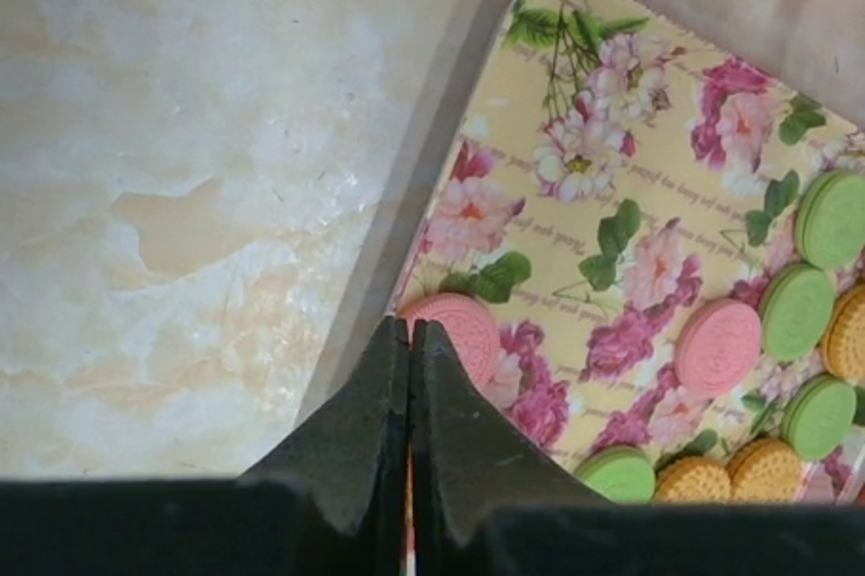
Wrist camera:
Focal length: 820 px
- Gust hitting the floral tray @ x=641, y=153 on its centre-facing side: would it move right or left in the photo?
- Right.
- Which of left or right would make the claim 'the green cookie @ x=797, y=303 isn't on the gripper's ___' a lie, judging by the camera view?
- Right.
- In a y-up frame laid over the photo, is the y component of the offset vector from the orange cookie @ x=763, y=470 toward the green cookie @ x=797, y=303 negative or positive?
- Positive.
